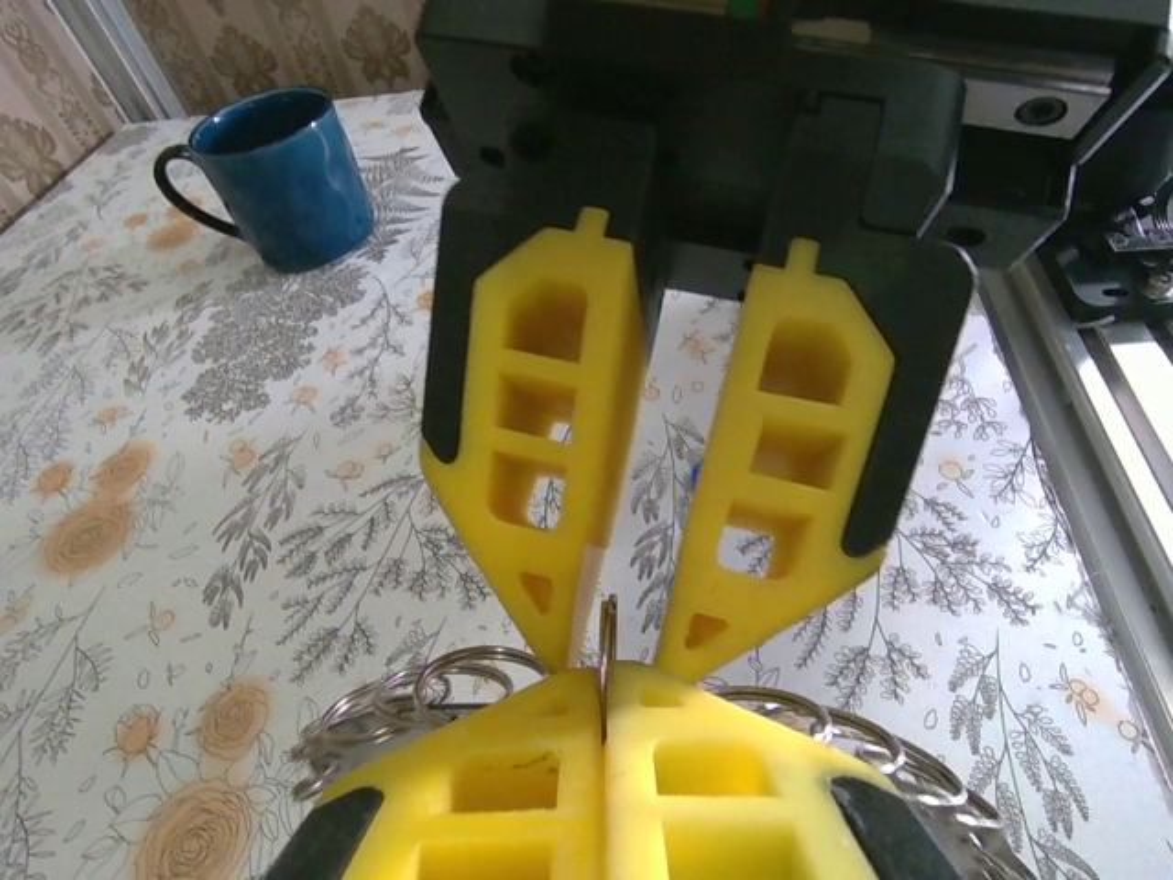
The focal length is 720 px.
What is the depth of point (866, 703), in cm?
23.7
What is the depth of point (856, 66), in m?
0.09
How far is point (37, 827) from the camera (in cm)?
25.1
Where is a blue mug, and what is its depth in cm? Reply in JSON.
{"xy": [275, 154], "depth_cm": 40.3}
